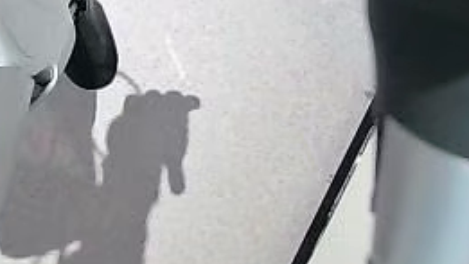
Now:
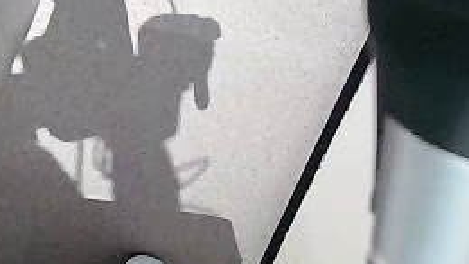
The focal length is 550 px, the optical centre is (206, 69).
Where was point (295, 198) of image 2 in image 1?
out of view
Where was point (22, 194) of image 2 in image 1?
out of view
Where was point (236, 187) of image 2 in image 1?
out of view
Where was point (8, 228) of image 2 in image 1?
out of view
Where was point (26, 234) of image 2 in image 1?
out of view
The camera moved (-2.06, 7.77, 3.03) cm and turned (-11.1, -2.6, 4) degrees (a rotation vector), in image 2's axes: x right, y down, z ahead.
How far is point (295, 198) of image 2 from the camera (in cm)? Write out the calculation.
Match in image 1: out of view, so can't triangulate
Depth by eye: about 87.5 cm
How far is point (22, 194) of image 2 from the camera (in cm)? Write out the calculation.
Match in image 1: out of view, so can't triangulate
Depth by eye: about 81.1 cm
